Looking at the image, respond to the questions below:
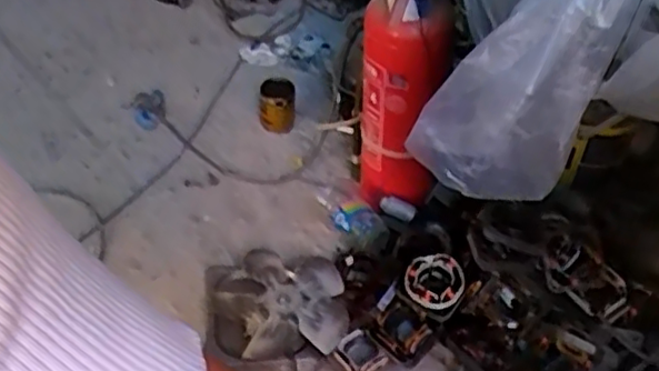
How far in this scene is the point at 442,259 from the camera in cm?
92.4

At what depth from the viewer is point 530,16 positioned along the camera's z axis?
1.760 ft

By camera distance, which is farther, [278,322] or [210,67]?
[210,67]

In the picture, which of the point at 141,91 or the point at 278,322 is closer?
the point at 278,322

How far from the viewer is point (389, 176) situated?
43.16 inches

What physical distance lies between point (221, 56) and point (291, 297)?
0.677 meters

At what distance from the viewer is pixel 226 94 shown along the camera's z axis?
4.586 ft

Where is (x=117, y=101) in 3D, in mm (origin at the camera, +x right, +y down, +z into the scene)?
(-407, -161, 1353)

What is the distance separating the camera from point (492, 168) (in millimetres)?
606

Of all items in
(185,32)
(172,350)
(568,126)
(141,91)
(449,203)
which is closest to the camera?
(172,350)

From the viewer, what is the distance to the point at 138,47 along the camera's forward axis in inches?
59.23

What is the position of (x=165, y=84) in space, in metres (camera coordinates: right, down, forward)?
(-0.324, -0.199, 1.387)

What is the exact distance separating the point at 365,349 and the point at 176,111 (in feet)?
2.030

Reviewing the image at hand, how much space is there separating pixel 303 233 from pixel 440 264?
283mm

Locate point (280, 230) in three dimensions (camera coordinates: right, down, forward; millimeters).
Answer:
(-80, 74, 1141)

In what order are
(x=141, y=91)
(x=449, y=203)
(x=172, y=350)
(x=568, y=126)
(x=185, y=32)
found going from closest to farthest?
(x=172, y=350) → (x=568, y=126) → (x=449, y=203) → (x=141, y=91) → (x=185, y=32)

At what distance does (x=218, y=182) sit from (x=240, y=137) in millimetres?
141

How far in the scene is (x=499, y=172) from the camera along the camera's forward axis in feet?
1.992

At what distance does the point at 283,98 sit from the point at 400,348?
0.542m

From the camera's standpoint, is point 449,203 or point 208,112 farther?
point 208,112

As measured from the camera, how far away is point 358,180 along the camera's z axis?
118.1 centimetres

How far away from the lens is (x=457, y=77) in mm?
586

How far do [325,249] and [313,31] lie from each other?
64.0 cm
